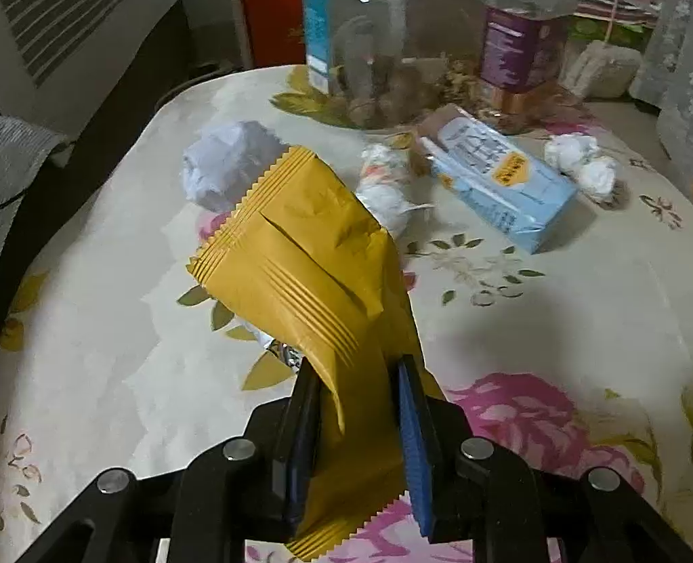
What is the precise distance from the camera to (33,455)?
7.89 inches

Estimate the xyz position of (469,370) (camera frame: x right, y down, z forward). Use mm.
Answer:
(71, 51, 230)

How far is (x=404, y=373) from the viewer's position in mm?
105

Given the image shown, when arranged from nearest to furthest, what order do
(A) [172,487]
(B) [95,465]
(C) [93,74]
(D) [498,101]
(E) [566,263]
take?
(A) [172,487] < (B) [95,465] < (E) [566,263] < (D) [498,101] < (C) [93,74]

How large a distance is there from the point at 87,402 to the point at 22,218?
0.655 ft

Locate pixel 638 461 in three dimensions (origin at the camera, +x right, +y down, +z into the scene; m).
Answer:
(0.171, 0.108, 0.185)

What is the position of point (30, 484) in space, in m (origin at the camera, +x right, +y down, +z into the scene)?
(-0.206, 0.133, 0.189)

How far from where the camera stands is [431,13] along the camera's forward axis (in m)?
0.277

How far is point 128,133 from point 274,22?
369mm

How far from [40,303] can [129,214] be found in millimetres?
107

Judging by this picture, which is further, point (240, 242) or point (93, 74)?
point (93, 74)

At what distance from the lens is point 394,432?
11.2 centimetres

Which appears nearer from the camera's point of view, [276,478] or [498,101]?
[276,478]

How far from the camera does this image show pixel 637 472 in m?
0.181

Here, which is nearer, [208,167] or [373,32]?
[208,167]

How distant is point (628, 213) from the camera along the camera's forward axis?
0.289 metres

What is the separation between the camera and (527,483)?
2.51 inches

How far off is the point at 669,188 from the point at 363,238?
36.8cm

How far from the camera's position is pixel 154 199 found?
322 mm

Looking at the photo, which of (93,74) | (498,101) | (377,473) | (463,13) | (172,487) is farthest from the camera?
(93,74)

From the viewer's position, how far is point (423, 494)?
7.0cm

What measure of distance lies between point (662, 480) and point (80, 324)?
39.8cm

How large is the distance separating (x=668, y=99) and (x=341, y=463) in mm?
1020
